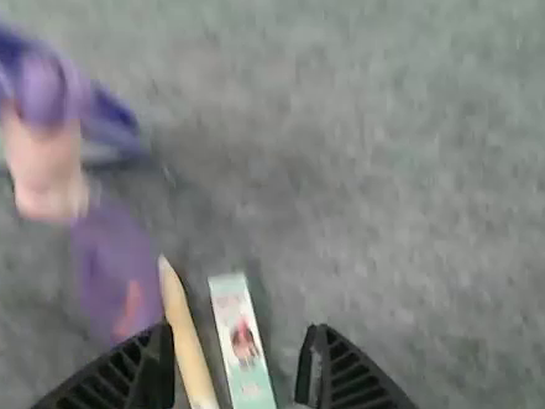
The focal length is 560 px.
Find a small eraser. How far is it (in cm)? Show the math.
Position in the image: (249, 379)
Edge pixels: (221, 352), (261, 343)
Size in pixels = sqrt((261 - 221)^2 + (352 - 343)^2) = 41 px
Actual size ≈ 1.6 cm
Depth = focal length * actual size / size in pixels = 560 * 1.6 / 41 = 21.9 cm
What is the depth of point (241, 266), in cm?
25.5
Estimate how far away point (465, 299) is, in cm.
23.8
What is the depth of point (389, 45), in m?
0.298
